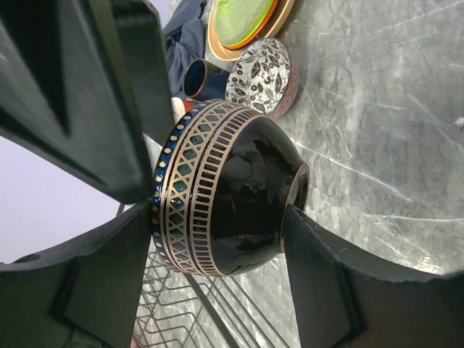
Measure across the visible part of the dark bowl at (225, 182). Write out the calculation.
Actual size ≈ 9.4 cm
Edge pixels: (226, 276), (235, 103)
Apparent size = √((235 − 226)² + (276 − 103)²) = 173 px
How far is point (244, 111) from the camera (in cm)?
15.5
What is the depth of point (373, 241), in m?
0.293
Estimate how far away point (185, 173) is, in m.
0.130
